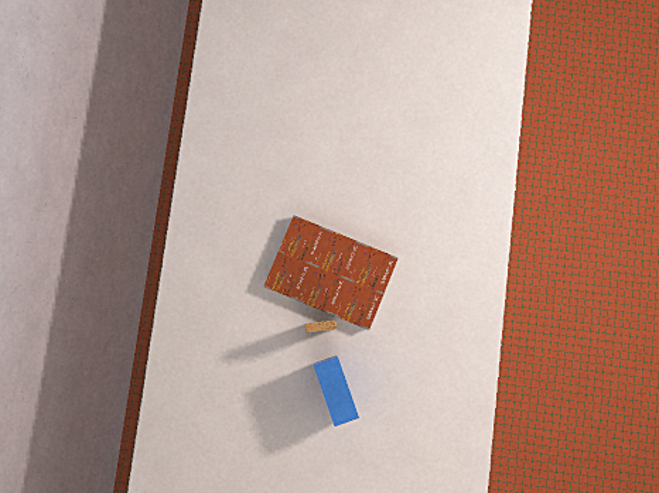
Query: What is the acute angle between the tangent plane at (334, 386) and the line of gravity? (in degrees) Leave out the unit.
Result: 90
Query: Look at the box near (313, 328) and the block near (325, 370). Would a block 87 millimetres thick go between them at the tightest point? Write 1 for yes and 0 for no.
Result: 0
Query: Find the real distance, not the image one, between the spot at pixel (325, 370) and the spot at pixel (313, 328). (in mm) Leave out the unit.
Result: 70
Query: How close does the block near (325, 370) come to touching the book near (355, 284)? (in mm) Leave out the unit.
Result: 59
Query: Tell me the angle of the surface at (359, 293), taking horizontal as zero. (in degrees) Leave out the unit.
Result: 0
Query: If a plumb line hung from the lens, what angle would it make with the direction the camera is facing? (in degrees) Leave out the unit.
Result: 7
